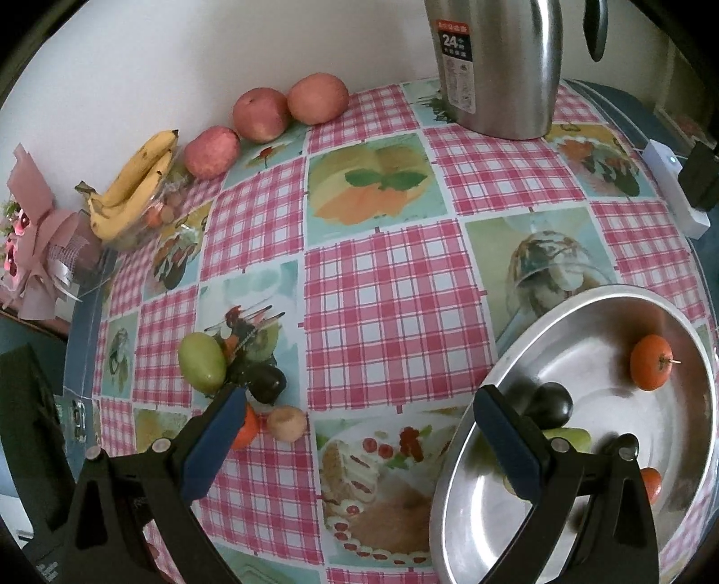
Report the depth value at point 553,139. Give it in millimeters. 183
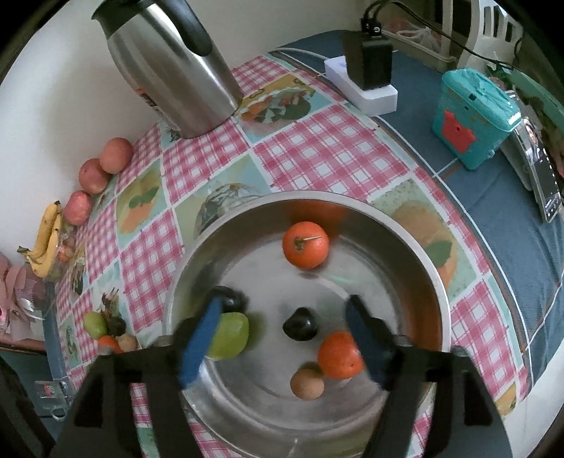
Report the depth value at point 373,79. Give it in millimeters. 163
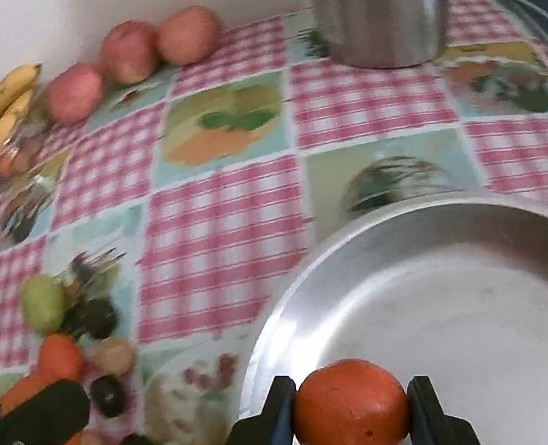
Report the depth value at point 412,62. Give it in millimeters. 300
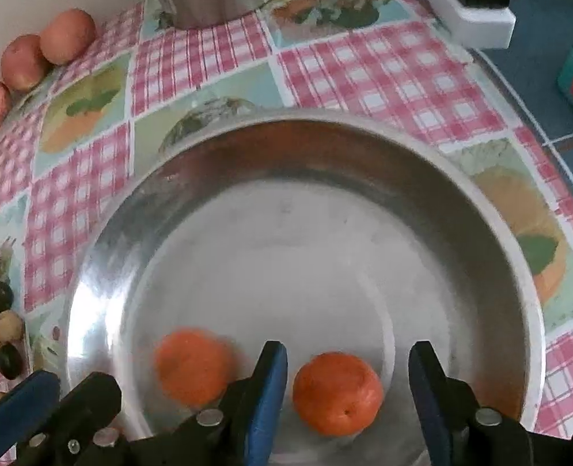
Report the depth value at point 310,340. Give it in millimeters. 162
